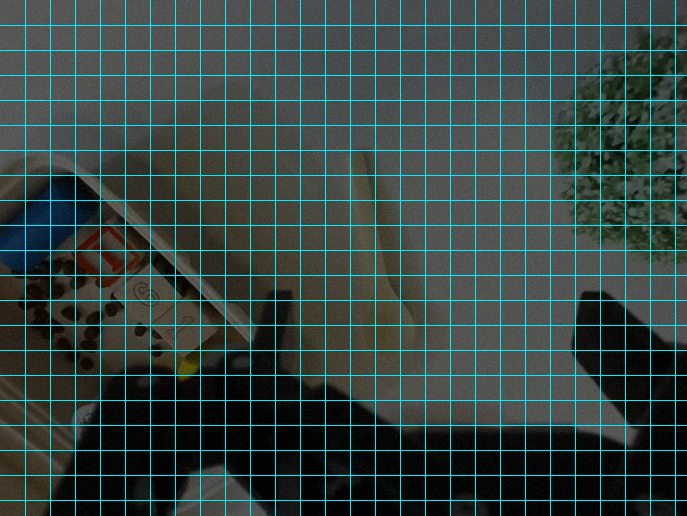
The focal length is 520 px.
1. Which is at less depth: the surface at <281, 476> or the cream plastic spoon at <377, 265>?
the surface at <281, 476>
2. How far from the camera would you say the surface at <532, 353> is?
0.394 m
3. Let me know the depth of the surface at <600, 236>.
0.270 m
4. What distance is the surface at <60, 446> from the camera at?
0.354 m
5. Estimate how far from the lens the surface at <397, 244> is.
0.357 m
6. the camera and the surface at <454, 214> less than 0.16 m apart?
nope
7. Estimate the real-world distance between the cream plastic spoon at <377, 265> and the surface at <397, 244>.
0.020 m
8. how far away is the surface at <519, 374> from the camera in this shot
0.401 m
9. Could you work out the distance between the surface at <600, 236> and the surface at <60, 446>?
0.363 m
